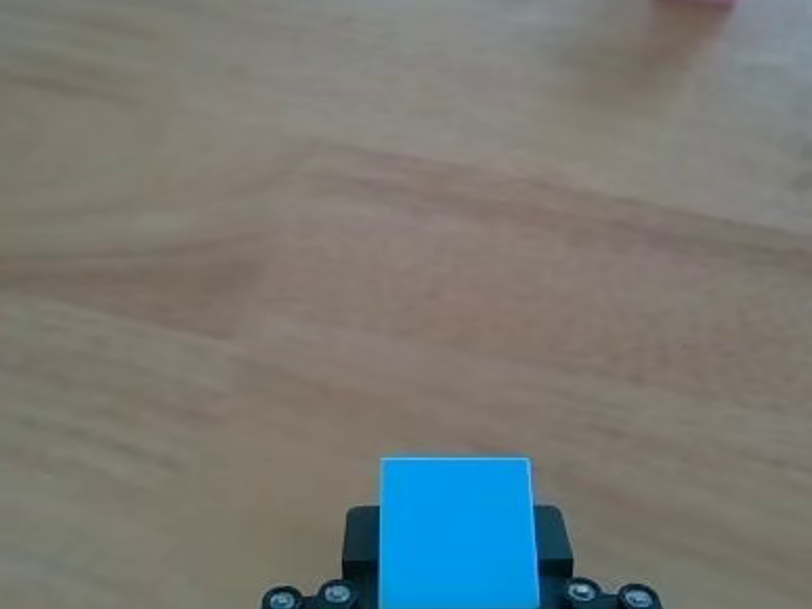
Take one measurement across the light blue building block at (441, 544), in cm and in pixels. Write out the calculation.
True span ~ 2.8 cm
Opposite edges: (380, 544), (536, 544)
Span in the image = 536 - 380 = 156 px
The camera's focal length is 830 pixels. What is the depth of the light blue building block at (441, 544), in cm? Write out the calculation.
Distance from the camera = focal length * true span / span in the image = 830 * 2.8 / 156 = 14.9 cm
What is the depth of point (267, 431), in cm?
21.6
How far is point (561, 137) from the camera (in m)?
0.265
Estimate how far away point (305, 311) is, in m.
0.234
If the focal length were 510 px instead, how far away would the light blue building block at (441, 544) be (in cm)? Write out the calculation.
Distance from the camera = focal length * true span / span in the image = 510 * 2.8 / 156 = 9.2 cm
